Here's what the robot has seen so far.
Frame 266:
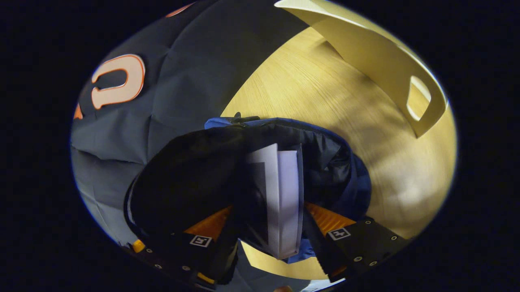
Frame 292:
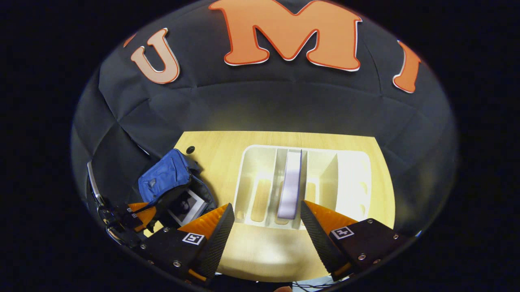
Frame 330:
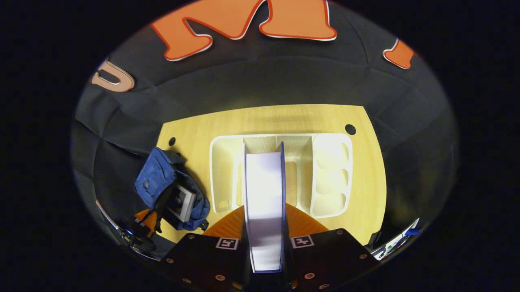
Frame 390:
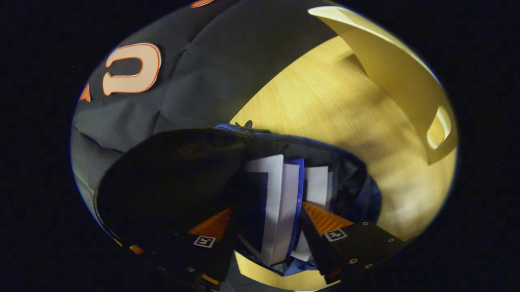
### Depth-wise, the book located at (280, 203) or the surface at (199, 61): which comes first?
The book located at (280, 203), I think.

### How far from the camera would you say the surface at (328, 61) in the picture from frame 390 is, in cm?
I'd say 23.6 cm.

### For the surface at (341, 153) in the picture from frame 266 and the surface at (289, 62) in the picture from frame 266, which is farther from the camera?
The more distant is the surface at (289, 62) in the picture from frame 266.

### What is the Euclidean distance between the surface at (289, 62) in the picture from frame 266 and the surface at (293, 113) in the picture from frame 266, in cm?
My estimate is 17.9 cm.

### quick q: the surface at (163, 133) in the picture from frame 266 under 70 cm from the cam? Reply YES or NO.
YES

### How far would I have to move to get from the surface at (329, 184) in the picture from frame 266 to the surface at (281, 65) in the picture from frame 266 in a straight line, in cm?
Approximately 36.2 cm.

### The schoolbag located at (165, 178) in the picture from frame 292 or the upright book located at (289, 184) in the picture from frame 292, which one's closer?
The upright book is closer to the camera.

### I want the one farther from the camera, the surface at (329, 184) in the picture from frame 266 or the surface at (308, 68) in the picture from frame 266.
Probably the surface at (308, 68) in the picture from frame 266.

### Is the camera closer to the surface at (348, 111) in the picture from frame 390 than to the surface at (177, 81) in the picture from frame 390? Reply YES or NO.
YES

